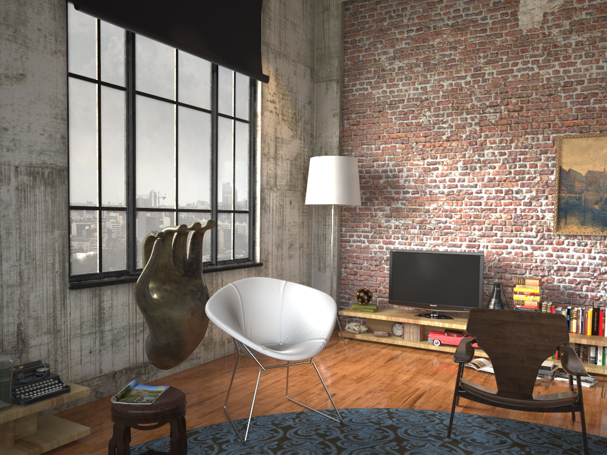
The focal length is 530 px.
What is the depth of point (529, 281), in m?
5.705
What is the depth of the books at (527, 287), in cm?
573.3
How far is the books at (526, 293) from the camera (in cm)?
573.5
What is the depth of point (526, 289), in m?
5.712
